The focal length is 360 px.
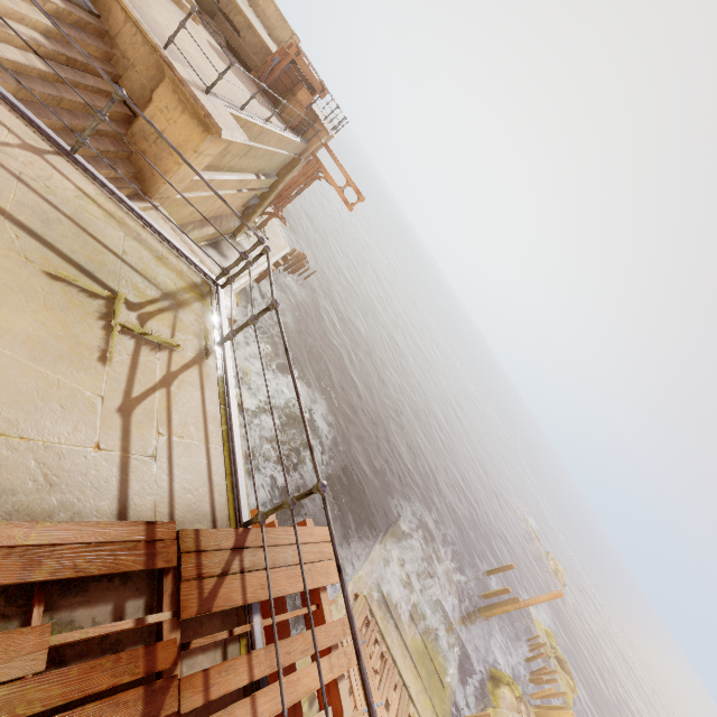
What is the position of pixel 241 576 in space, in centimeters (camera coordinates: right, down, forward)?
(-98, 182, 300)

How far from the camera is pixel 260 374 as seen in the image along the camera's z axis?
706 inches

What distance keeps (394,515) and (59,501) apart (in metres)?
22.8

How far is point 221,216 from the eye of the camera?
1617 centimetres

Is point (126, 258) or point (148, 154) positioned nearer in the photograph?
point (126, 258)

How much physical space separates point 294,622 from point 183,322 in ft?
40.5

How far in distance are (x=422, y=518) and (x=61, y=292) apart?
2716 centimetres

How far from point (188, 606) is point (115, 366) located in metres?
2.05

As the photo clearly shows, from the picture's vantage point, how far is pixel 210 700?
235cm

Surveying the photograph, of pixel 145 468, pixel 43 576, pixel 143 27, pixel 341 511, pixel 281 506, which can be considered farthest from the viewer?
pixel 341 511

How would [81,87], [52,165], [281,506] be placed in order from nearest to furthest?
[281,506]
[52,165]
[81,87]

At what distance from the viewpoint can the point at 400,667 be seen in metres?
14.1

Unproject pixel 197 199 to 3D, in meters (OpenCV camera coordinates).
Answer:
(-5.36, -5.29, 11.95)

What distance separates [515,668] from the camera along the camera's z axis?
25.9 m

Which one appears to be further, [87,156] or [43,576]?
[87,156]

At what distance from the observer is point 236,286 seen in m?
16.5

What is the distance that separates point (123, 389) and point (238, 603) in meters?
2.03

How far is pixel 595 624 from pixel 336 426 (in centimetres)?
7264

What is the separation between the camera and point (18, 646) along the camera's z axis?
1.79 metres

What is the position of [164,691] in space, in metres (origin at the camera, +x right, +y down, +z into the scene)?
(-1.18, 2.02, 2.17)

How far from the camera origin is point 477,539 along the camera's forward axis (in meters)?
34.1

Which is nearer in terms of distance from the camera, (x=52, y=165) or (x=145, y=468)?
(x=145, y=468)

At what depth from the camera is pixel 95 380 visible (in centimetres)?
297
